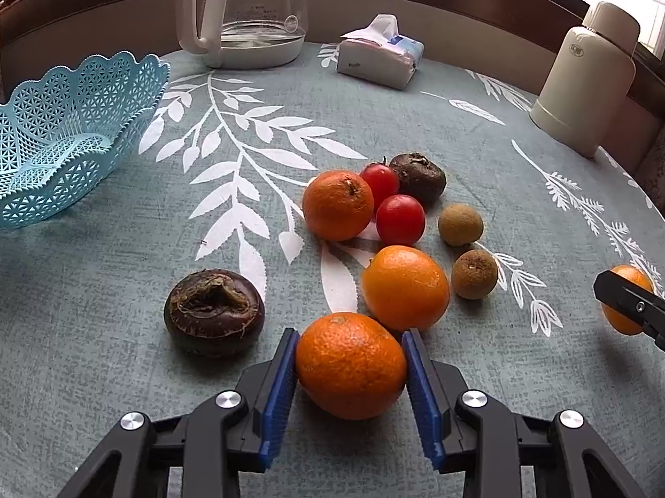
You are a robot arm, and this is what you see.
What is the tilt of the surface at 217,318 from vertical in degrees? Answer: 76
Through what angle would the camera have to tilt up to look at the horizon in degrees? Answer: 47
